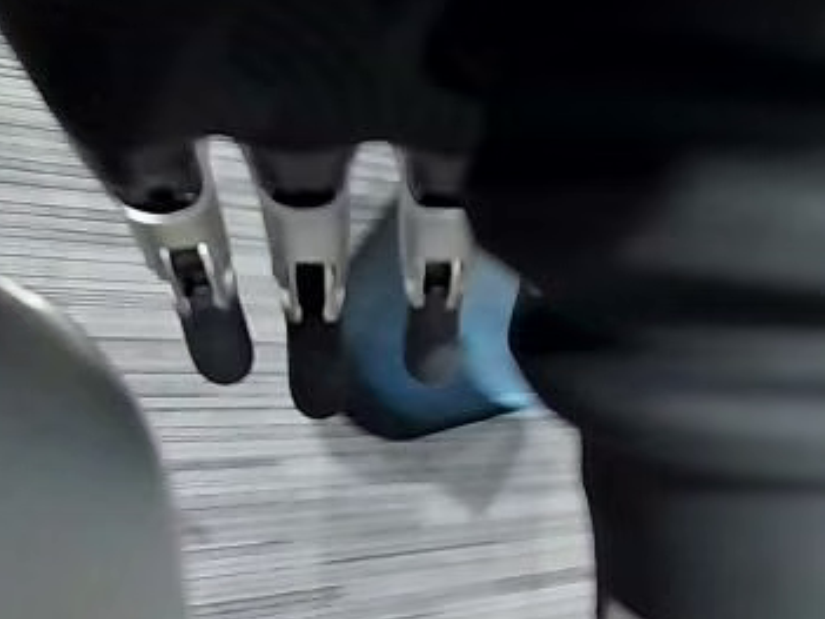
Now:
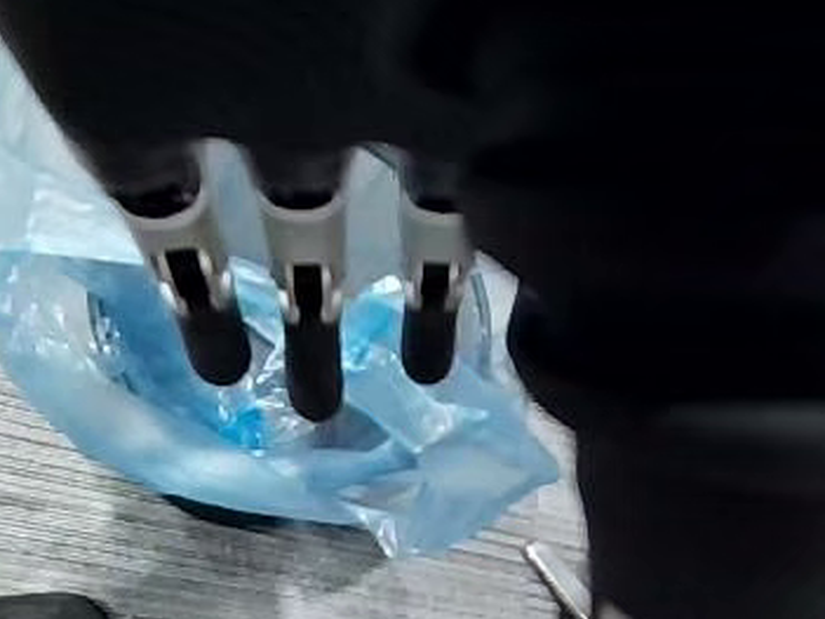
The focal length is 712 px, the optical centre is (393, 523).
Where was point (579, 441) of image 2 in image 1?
on the gripper
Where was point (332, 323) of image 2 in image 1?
on the gripper
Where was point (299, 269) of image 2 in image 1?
on the gripper
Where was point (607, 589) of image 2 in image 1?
on the gripper
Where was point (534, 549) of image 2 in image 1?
hidden
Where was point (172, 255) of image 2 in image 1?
on the gripper
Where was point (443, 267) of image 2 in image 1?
on the gripper
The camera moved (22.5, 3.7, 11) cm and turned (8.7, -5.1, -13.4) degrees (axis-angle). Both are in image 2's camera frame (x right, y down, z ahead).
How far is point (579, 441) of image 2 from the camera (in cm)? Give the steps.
Same point in image 1: it moves with the camera, so can't triangulate
Estimated depth ≈ 6.6 cm
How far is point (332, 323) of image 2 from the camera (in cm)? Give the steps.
Same point in image 1: it moves with the camera, so can't triangulate
Estimated depth ≈ 16.1 cm
